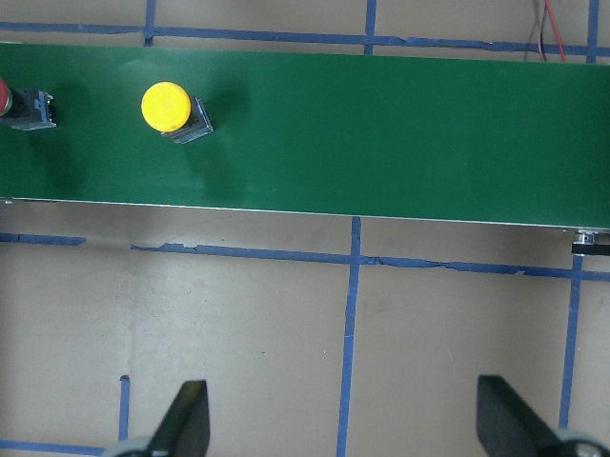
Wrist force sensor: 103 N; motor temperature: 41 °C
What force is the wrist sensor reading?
The wrist force sensor reads 103 N.
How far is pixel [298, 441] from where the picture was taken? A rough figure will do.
About 49 cm
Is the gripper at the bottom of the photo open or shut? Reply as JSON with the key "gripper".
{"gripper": "open"}
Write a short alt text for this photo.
A robot's wrist view of push buttons on a green strip lying across a pale surface marked with blue lines.
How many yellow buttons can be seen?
There is one yellow button.
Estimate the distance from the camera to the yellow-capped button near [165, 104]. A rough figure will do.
About 35 cm
